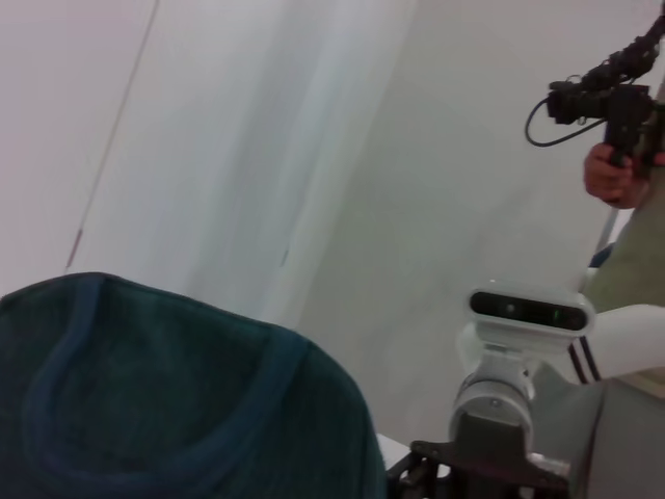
Operator: In this picture, how far from the camera is the point at x=335, y=104? [centimeters] Return JSON.
Robot: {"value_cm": 134.3}
Operator: Which is the more distant of the point at x=564, y=417 and the point at x=506, y=130? Return JSON.
Robot: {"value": "point at x=506, y=130"}
Operator: Can you measure the point at x=506, y=130 to the point at x=34, y=113? [centimeters] Return JSON.
Robot: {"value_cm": 129.5}
Operator: How far apart are the point at x=221, y=206 and the point at x=335, y=104 in real space, point to point? [centimeters] Return JSON.
Robot: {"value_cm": 45.9}
